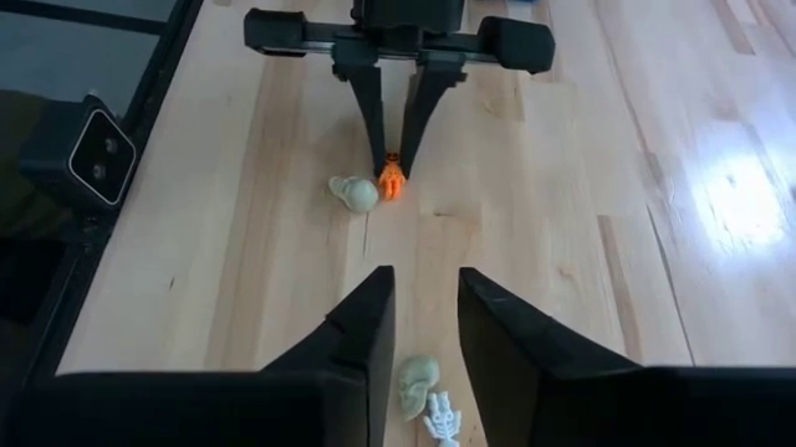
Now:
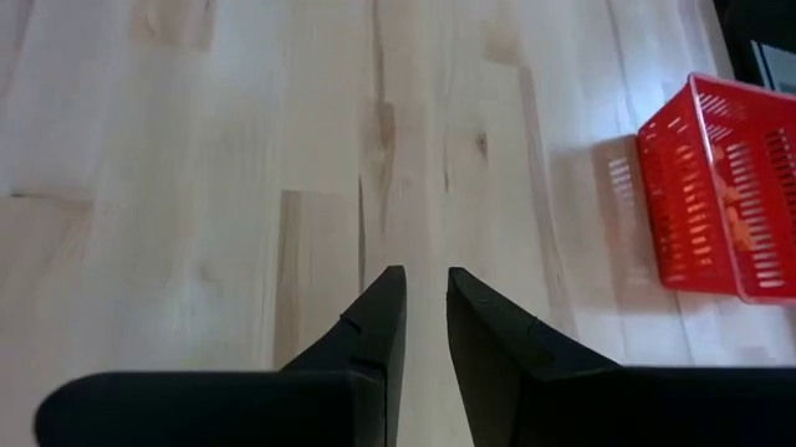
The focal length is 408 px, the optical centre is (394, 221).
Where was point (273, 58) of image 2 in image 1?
[565, 124]
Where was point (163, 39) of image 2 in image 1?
[495, 114]
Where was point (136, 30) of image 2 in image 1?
[478, 109]
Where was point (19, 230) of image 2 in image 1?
[443, 237]
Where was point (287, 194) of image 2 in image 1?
[601, 217]
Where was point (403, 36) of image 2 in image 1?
[648, 105]
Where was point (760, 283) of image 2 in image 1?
out of view
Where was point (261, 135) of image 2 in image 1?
[573, 177]
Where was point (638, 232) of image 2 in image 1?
out of view
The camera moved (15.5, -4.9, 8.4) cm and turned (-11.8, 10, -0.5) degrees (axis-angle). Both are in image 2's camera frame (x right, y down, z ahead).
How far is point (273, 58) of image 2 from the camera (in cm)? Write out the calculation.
Match in image 1: (565, 124)
Lens distortion: small
With the camera's turn undone = (565, 124) rotated by (11.8, -10, 0.5) degrees = (496, 39)
Shift in x = 496 - 273 = 223 px
Pixels from centre = 496 - 394 = 102 px
Depth = (focal length * move right - pixels from centre * move ahead) / shift = (408 * 15.5 - 102 * 8.4) / 223 = (6324 - 856.8) / 223 = 5467.2 / 223 = 24.5 cm
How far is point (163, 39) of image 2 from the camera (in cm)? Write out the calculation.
Match in image 1: (495, 114)
Lens distortion: small
With the camera's turn undone = (495, 114) rotated by (11.8, -10, 0.5) degrees = (428, 23)
Shift in x = 428 - 163 = 265 px
Pixels from centre = 428 - 394 = 34 px
Depth = (focal length * move right - pixels from centre * move ahead) / shift = (408 * 15.5 - 34 * 8.4) / 265 = (6324 - 285.6) / 265 = 6038.4 / 265 = 22.8 cm
